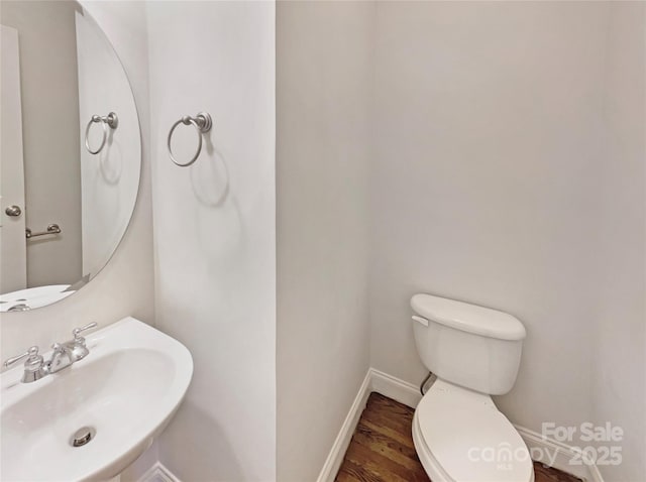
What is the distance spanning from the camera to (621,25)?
3.50 feet

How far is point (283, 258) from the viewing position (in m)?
0.86

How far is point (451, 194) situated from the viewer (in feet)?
4.88

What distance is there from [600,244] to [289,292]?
4.21ft

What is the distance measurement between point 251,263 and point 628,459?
1481 millimetres

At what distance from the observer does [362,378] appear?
179 cm

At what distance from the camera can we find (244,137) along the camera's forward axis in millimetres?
837

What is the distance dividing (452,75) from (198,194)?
1.28 meters

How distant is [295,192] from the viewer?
90 cm

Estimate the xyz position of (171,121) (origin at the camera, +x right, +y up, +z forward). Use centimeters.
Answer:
(-51, 40, 100)

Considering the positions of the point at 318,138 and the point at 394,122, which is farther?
the point at 394,122

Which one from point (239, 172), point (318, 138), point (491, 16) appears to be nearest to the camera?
point (239, 172)

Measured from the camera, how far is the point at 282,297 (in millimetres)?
876

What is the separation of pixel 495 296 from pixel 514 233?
0.32 metres

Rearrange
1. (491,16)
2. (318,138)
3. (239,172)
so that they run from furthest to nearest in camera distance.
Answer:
(491,16) → (318,138) → (239,172)

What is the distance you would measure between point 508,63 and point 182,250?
61.4 inches

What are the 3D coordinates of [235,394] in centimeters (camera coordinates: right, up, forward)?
(-29, -51, 99)

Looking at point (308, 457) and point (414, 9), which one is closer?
point (308, 457)

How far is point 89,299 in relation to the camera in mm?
976

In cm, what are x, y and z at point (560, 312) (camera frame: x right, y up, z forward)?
(107, -32, 134)

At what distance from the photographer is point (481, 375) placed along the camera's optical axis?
1349 mm

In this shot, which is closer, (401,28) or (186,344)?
(186,344)

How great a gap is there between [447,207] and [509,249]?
1.12 ft
